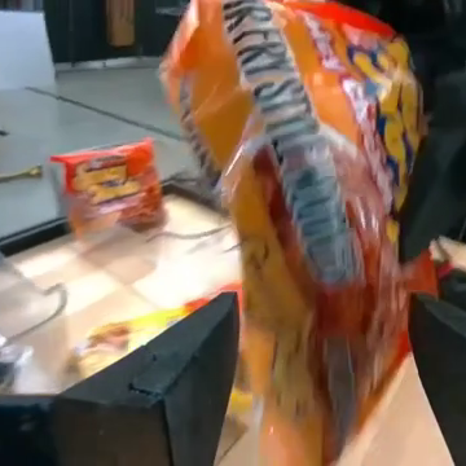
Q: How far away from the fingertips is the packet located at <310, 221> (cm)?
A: 2.7 cm
